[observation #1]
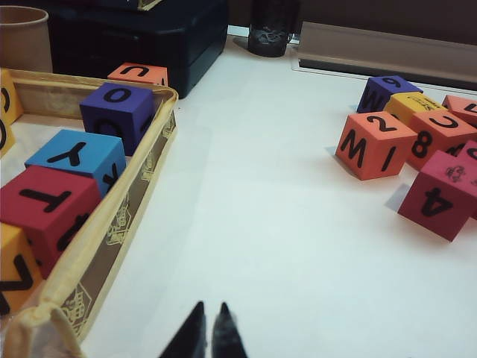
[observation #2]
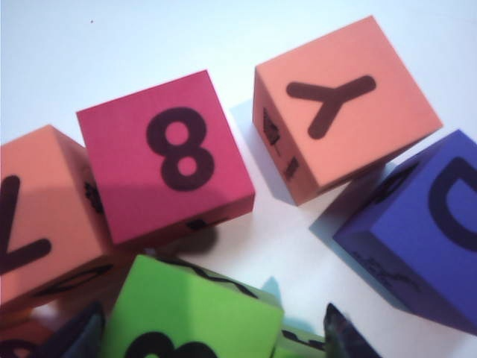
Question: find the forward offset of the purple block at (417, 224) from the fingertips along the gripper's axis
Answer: 2.6 centimetres or so.

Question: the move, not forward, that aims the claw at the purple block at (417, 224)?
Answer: The move is 6.6 centimetres right and 1.2 centimetres up.

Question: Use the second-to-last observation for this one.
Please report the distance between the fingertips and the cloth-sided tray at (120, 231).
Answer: The gap is 17.0 centimetres.

